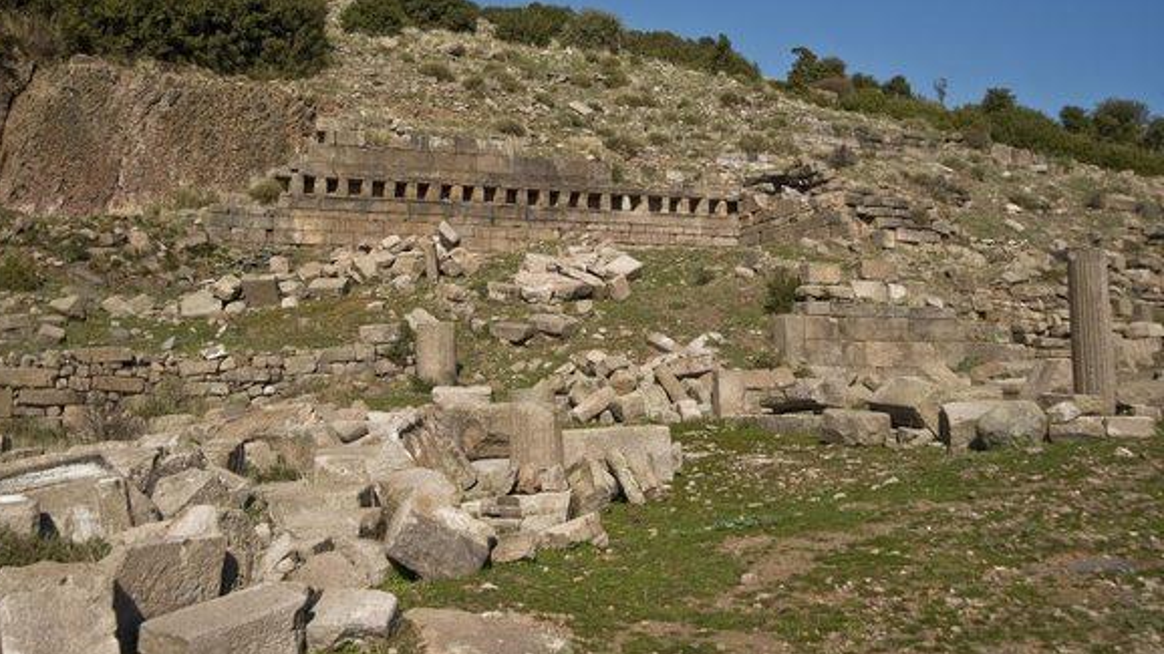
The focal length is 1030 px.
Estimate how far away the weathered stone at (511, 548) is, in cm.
807.0
